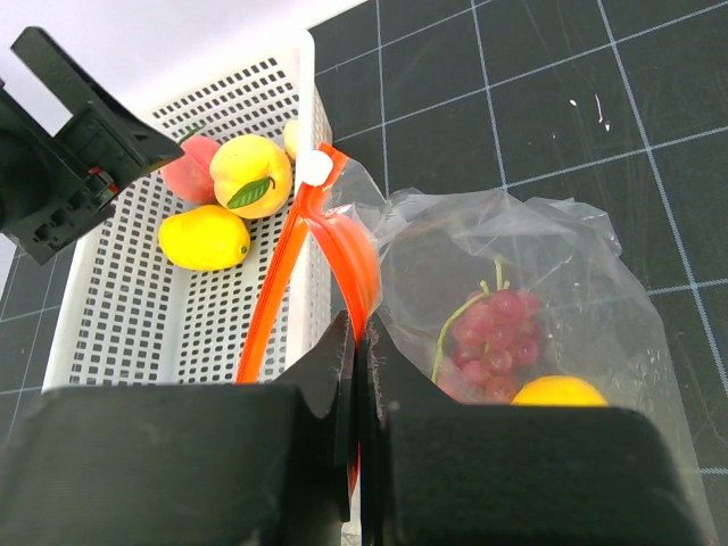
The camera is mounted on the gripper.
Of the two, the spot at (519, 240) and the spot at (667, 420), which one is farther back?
spot at (519, 240)
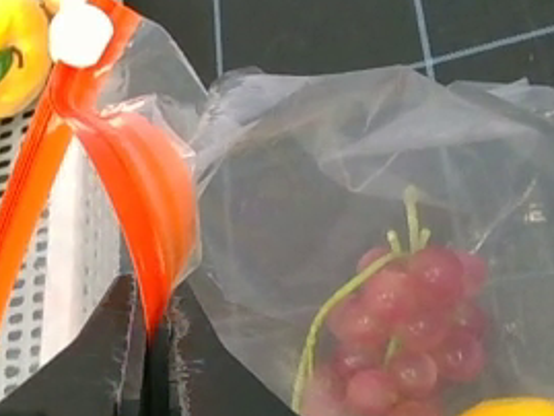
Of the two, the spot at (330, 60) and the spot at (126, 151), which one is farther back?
spot at (330, 60)
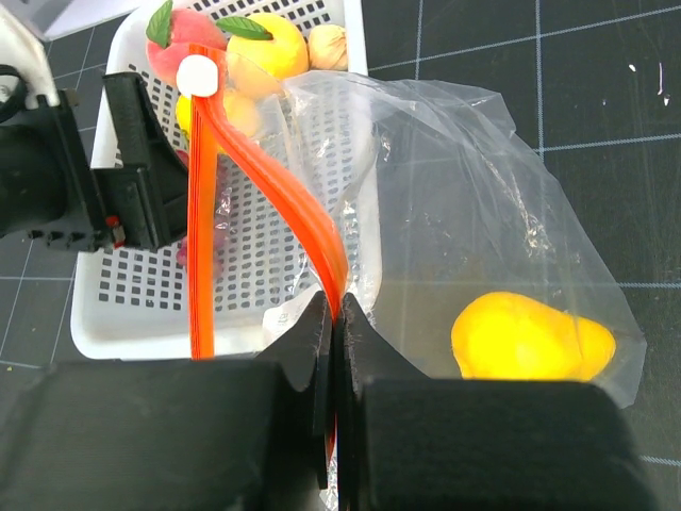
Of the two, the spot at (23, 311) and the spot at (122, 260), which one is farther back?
spot at (23, 311)
